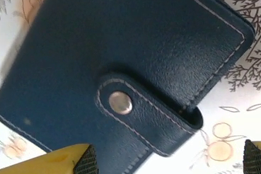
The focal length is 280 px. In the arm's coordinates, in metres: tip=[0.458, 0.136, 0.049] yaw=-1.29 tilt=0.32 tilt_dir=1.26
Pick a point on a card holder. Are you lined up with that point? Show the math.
Card holder: at (123, 37)
Spot straight below the gripper: (180, 131)
Error right in the picture ~ -0.022 m
Error up in the picture ~ 0.036 m
Picture right, in the arm's axes = (cos(yaw), sin(yaw)) = (cos(-1.29), sin(-1.29)) = (0.277, -0.961)
Picture up, in the arm's axes = (-sin(yaw), cos(yaw)) = (0.961, 0.277)
Move = error right * picture right + error up * picture up = -0.022 * (0.277, -0.961) + 0.036 * (0.961, 0.277) = (0.029, 0.031) m
Target = tip + move = (0.458, 0.136) + (0.029, 0.031) = (0.487, 0.167) m
Length of the move = sqrt(0.029**2 + 0.031**2) = 0.042 m
Lined up (within 0.02 m)? 0.042 >= 0.02, so no
